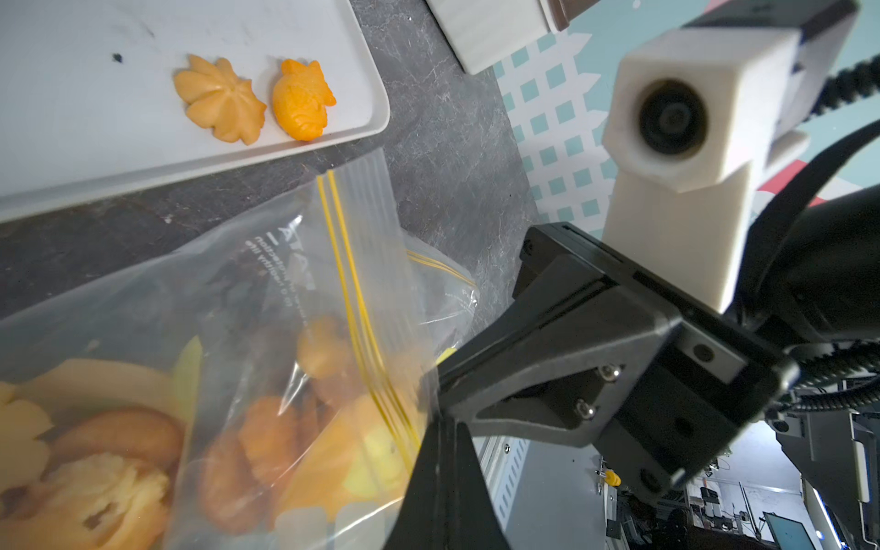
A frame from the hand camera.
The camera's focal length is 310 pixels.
Question: On which side should I place a label so it stays clear of the ziploc bag @ (178, 350), right or left?
Answer: right

Question: With pixel x increasing to the right, is the white tray @ (99, 134)'s x-coordinate minus the image centre's x positive or negative?
Answer: negative

Question: If only the left half of the picture were blacked out, would the white tray @ (99, 134) be mostly blacked out too?
Answer: yes

